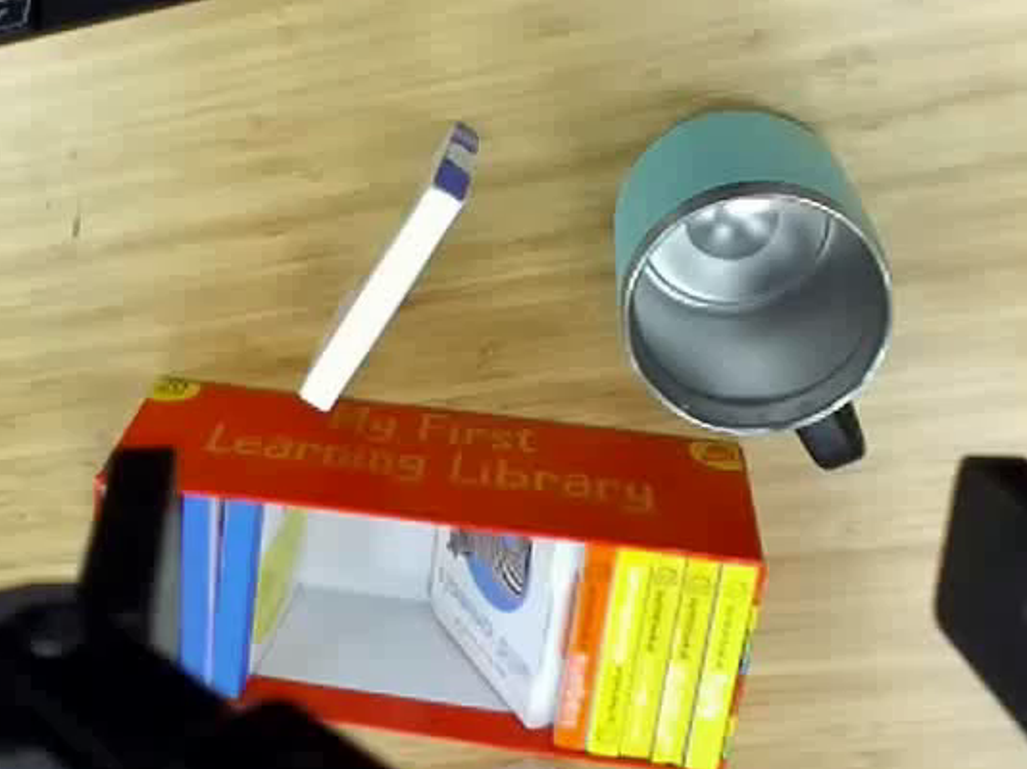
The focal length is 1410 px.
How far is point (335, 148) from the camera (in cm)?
60.5
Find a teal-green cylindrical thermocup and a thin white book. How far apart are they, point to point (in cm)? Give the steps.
Teal-green cylindrical thermocup: at (747, 241), depth: about 57.5 cm
Thin white book: at (406, 256), depth: about 52.0 cm
Difference in the image plane: about 14.3 cm
Depth difference = 57.5 - 52.0 = 5.5 cm
Total distance = sqrt(difference in the image plane^2 + depth difference^2) = sqrt(14.3^2 + 5.5^2) = 15.3 cm
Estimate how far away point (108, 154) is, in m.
0.626
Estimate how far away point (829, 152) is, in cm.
53.4
